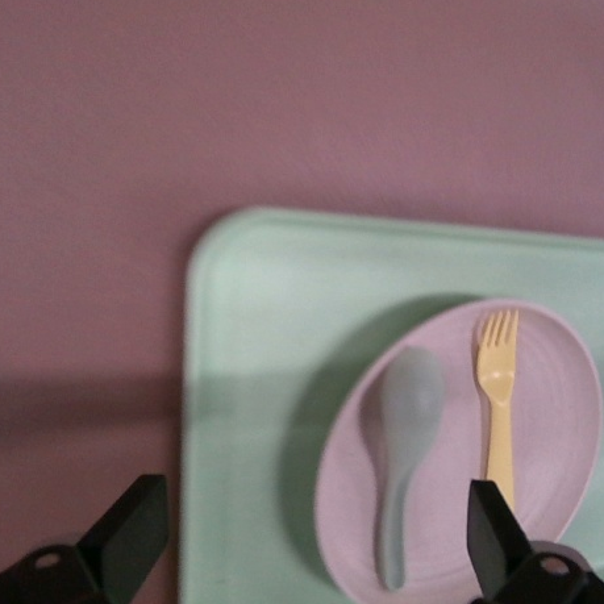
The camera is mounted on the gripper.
Quick one: lateral offset from the jaws to the plate located at (x=558, y=404), in inches? Round it. Leave out the unit. Use signs: + is right.
6

Tell me the gap between the fingertips and the fork located at (x=496, y=354). Answer in inches. Round it. Leave out the unit.
7

What does the arm have to do, in the gripper's frame, to bring its fingertips to the spoon located at (x=412, y=382), in inches? Round it. Leave out the unit. Use signs: + is right and up and forward.
(2, 1, 5)

How far is the tray located at (x=300, y=296) from the fingertips, broken down into sideways, up-down and forward-back, in inches? Round it. Leave out the unit. Use signs: + is right and up and forward.
(-1, 2, 4)

After going 10 inches forward, am I still short of the plate located at (x=558, y=404)?
no

